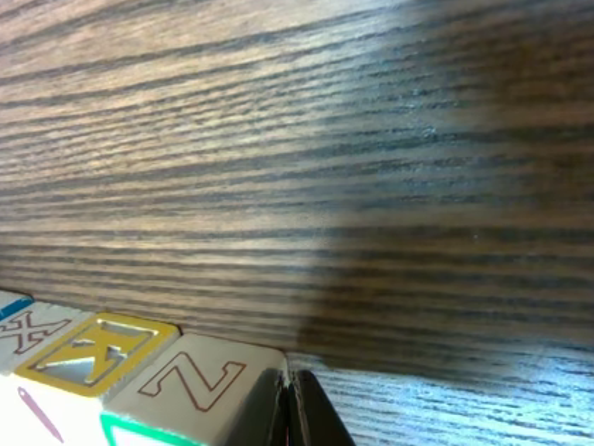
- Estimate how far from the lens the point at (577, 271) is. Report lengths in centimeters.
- 7.5 centimeters
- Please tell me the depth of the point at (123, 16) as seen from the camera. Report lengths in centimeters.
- 9.3 centimeters
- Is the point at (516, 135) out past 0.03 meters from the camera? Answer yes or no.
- Yes
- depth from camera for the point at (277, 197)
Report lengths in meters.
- 0.093 meters
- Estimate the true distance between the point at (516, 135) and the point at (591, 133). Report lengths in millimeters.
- 10 millimeters
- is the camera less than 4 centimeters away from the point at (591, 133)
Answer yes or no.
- No
